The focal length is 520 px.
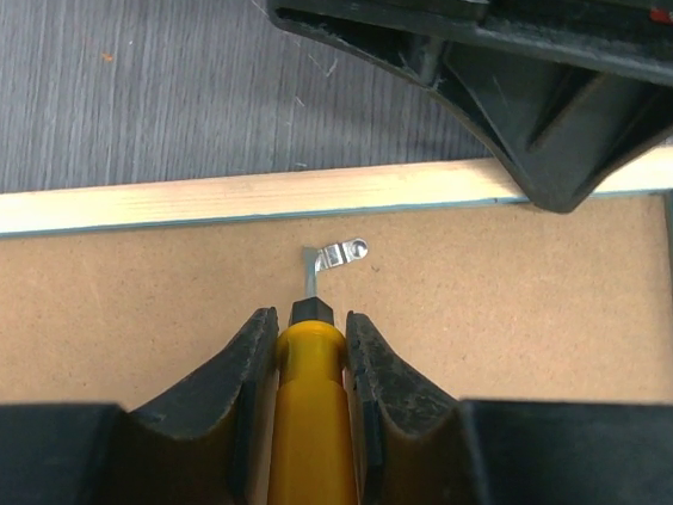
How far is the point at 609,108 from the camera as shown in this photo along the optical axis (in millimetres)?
133

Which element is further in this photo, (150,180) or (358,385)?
(150,180)

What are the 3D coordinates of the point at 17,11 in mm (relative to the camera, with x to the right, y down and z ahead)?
(-132, -100, 208)

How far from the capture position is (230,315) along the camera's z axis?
19.2cm

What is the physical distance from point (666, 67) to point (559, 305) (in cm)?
10.3

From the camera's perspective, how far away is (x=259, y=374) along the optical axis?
0.100 m

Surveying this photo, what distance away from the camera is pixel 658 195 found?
0.190 m

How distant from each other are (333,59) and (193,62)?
0.056 metres

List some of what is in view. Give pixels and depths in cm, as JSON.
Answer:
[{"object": "screwdriver", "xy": [314, 436], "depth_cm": 9.6}]

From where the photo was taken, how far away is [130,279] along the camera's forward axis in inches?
7.63

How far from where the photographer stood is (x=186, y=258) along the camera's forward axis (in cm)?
19.3

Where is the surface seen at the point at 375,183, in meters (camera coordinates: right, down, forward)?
(0.013, -0.024, 0.183)

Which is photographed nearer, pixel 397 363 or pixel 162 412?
pixel 162 412

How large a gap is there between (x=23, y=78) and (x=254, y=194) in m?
0.114

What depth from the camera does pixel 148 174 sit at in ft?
0.670

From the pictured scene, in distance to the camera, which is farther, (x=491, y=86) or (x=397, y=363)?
(x=491, y=86)

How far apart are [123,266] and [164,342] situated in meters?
0.033

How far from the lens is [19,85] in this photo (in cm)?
20.7
